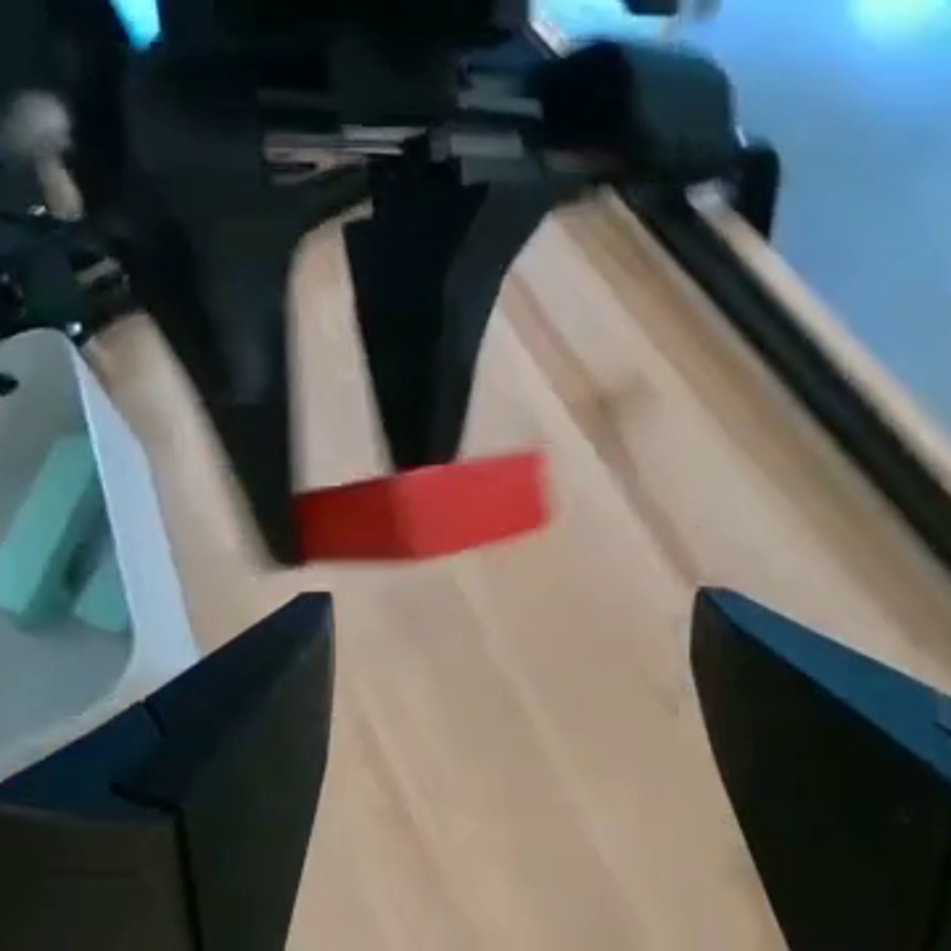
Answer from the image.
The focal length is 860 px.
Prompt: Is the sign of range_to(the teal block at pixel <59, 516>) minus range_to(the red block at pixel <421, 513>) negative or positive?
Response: positive

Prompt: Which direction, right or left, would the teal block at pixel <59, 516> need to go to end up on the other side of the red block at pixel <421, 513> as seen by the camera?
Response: right

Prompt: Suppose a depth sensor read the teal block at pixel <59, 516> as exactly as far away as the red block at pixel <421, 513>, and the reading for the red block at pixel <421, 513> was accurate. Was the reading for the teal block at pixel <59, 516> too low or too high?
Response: too low

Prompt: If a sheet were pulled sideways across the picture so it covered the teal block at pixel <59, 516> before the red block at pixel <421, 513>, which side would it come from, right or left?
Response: left

